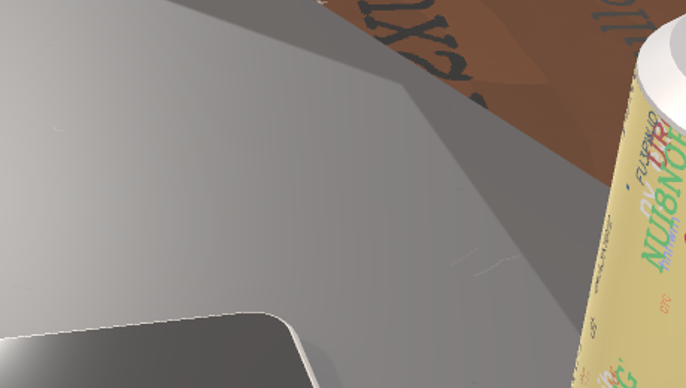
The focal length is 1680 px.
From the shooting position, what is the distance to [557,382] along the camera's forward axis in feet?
1.30

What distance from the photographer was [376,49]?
1.718 feet

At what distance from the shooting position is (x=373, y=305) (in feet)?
1.36

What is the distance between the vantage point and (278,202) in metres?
0.45

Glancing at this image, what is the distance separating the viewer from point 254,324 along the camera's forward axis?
1.281 ft
